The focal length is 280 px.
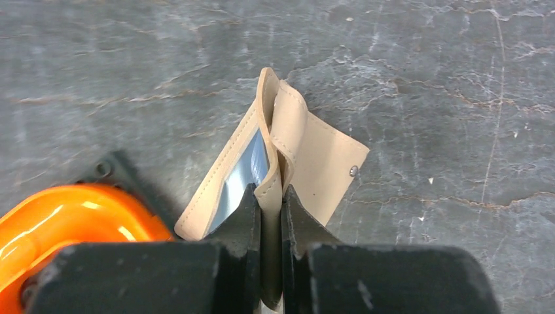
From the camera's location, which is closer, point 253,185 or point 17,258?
point 253,185

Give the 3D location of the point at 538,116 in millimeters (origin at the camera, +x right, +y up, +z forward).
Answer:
(157, 25, 168)

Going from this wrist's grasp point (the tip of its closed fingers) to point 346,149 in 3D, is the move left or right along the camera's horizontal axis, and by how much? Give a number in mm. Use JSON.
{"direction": "right", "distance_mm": 44}

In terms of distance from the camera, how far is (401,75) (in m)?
0.17

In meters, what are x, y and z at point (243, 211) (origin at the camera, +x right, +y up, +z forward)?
(-0.012, -0.020, 0.103)

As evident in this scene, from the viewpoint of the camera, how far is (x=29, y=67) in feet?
0.58

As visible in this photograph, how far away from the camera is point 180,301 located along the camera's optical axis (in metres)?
0.03

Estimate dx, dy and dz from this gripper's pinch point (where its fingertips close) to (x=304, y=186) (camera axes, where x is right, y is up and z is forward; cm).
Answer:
(1.8, 0.0, 1.7)

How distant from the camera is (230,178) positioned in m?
0.17

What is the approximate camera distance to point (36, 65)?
177 mm

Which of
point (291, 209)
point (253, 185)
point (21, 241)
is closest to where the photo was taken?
point (291, 209)

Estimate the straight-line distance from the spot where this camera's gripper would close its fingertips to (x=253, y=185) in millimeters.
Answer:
21

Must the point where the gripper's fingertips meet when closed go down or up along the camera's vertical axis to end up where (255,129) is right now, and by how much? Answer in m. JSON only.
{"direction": "up", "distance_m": 0.034}

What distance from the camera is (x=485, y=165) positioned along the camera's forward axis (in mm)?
169

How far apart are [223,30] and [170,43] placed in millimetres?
34

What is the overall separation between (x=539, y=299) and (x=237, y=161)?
19.9 cm

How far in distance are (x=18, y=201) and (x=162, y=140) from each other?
0.334 feet

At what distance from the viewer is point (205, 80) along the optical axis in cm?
17.4

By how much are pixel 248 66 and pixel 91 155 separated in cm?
11.3

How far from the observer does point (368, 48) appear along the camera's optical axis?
17.0 cm

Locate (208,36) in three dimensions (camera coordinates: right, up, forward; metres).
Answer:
(-0.042, 0.074, 0.173)

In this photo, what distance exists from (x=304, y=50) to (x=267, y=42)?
23mm

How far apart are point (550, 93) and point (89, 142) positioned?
0.928ft

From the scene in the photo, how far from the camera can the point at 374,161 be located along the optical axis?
0.17 metres

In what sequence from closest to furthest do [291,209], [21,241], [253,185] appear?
1. [291,209]
2. [253,185]
3. [21,241]

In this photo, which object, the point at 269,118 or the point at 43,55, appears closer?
the point at 269,118

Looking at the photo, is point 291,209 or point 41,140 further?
point 41,140
